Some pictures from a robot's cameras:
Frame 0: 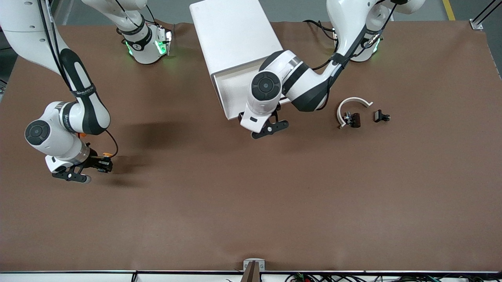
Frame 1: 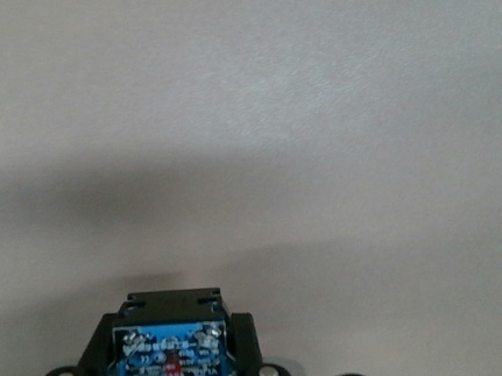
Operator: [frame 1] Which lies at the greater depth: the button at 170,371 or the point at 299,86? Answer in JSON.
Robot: {"answer": "point at 299,86"}
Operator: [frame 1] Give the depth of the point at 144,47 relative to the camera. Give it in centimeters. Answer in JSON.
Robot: {"answer_cm": 18.4}
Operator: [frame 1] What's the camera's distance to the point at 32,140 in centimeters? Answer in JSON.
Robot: {"answer_cm": 18.2}
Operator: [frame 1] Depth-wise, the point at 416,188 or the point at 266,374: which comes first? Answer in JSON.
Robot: {"answer": "point at 266,374"}
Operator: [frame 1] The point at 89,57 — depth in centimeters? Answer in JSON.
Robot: {"answer_cm": 18.1}
